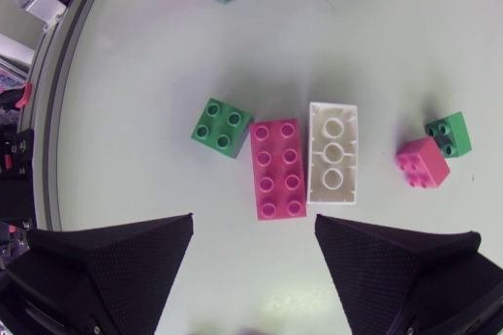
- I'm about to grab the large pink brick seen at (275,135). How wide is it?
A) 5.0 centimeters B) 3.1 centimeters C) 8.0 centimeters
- B
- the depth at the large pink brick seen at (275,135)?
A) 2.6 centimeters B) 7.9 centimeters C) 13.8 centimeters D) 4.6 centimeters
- C
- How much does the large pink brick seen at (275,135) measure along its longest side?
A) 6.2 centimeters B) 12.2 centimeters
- A
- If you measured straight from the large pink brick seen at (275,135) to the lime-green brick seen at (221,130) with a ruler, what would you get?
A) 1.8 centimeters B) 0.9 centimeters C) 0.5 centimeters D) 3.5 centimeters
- D
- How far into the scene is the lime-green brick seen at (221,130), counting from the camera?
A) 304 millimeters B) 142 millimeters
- B
